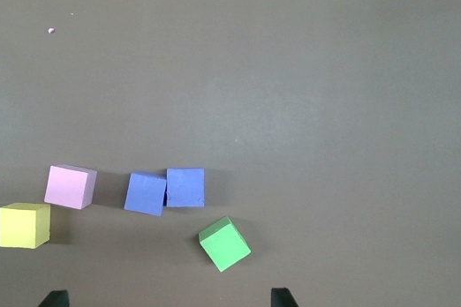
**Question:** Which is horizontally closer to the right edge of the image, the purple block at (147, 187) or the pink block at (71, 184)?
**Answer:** the purple block

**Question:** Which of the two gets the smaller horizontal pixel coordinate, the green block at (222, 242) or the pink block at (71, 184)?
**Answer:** the pink block

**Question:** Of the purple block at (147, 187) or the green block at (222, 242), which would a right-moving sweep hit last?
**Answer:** the green block

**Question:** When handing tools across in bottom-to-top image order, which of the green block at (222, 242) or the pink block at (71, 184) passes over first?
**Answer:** the green block

